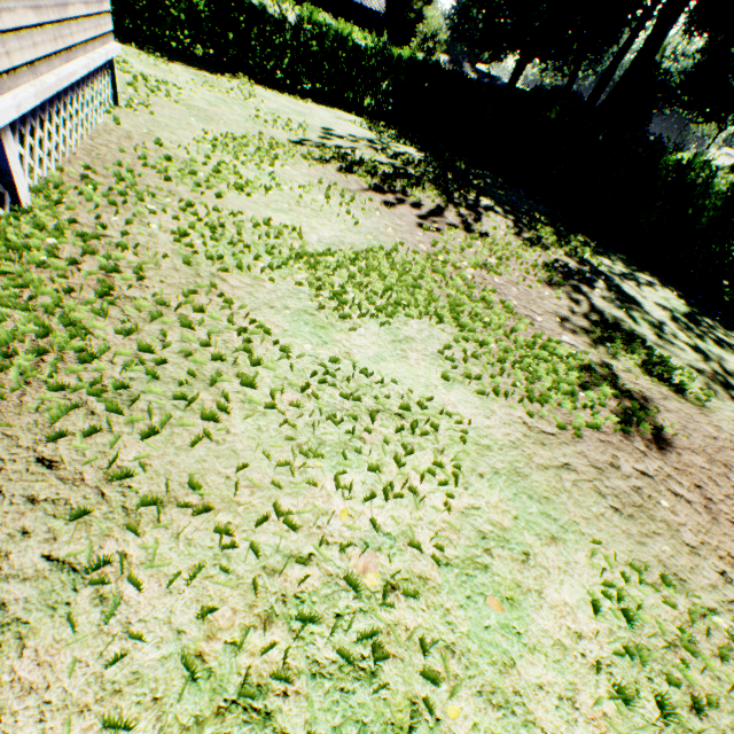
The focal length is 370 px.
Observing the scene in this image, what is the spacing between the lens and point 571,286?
6.15 m

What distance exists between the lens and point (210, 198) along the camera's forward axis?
4.70m

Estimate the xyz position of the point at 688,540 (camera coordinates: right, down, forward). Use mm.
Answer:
(2446, 1321, 2791)

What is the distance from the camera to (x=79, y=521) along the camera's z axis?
5.77 feet

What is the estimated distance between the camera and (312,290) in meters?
3.93

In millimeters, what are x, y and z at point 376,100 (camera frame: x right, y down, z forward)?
(431, -11784, 16219)

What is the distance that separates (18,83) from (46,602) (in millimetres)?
4387

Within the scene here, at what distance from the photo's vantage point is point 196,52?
44.9 ft

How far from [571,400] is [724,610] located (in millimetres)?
1729

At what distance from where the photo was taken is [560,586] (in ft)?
7.38

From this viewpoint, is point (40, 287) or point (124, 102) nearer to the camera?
point (40, 287)

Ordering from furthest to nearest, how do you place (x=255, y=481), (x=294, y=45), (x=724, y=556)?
(x=294, y=45), (x=724, y=556), (x=255, y=481)

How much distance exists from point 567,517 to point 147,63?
1442 centimetres

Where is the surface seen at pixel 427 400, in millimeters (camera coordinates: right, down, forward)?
(518, 291, 3156)

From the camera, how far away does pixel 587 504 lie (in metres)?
2.79

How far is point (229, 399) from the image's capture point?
2.56 m

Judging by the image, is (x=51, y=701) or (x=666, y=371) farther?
(x=666, y=371)

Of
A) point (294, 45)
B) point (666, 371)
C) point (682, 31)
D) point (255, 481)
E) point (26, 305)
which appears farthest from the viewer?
point (682, 31)

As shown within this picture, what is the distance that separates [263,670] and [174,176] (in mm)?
5668

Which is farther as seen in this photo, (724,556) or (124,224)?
(124,224)

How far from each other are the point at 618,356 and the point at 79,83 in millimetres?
8236

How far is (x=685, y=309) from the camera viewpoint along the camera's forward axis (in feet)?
23.2

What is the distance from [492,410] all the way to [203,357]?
2.43m
